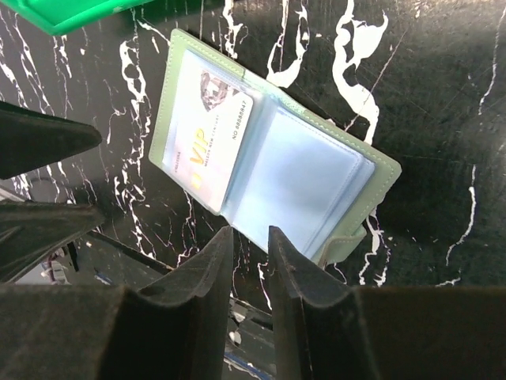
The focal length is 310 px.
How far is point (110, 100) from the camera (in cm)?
26.2
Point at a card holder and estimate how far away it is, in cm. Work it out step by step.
Location: (258, 160)
Edges: (160, 100), (361, 226)
Span in pixels = √((361 - 160)² + (226 - 100)²) = 237 px
Actual span ≈ 15.8 cm
Depth = focal length · actual span / span in pixels = 310 · 15.8 / 237 = 20.7 cm
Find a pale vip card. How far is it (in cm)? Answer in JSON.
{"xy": [211, 112], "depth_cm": 19.5}
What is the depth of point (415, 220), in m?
0.16
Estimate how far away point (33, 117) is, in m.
0.18
